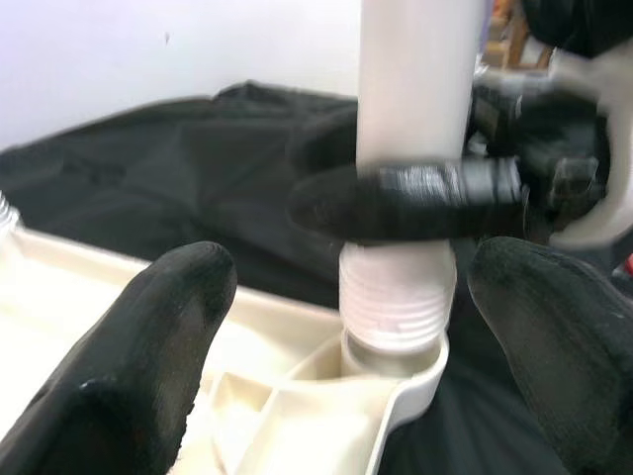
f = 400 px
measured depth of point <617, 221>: 12 centimetres
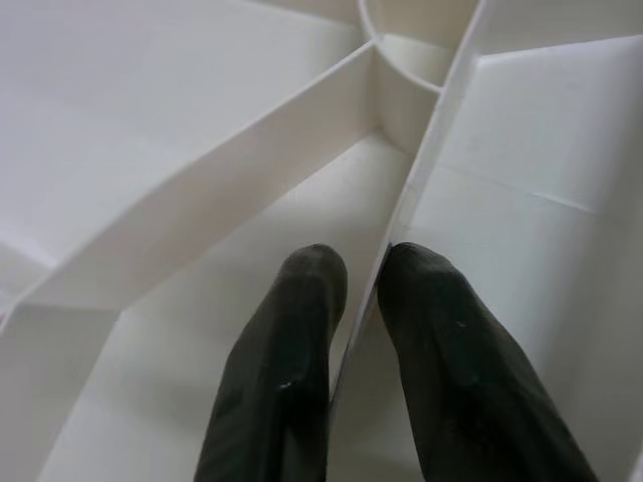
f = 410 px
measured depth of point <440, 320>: 7 centimetres
